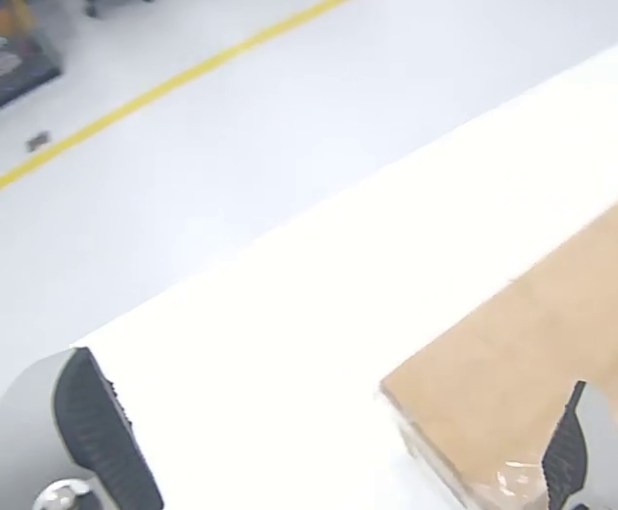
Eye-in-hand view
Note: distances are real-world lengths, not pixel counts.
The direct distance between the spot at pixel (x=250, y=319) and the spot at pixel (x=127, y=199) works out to 1.47 meters.
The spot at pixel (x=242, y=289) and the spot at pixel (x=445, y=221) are 0.27 meters apart.
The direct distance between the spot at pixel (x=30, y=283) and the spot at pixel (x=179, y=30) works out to 1.54 meters.
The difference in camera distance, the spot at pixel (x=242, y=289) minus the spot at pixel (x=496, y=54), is -1.26 meters.
